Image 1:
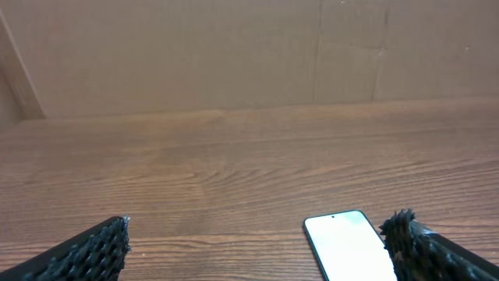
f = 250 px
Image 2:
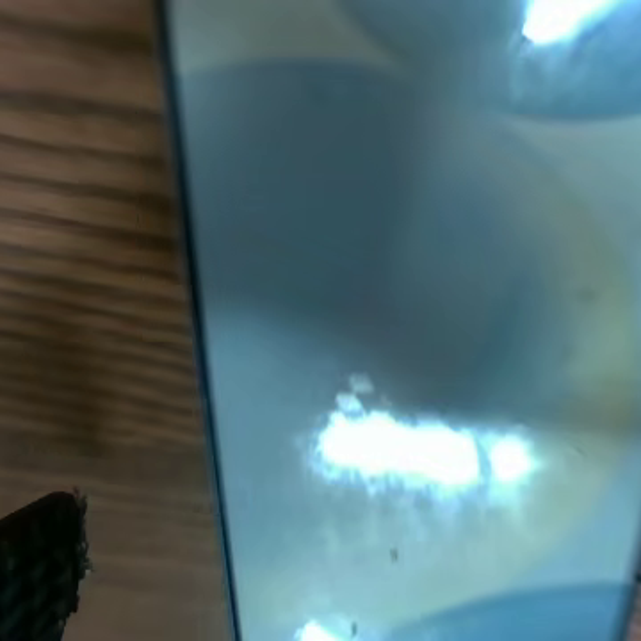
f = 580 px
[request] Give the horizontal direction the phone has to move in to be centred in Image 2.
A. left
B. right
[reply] A
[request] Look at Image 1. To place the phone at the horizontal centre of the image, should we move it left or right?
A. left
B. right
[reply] A
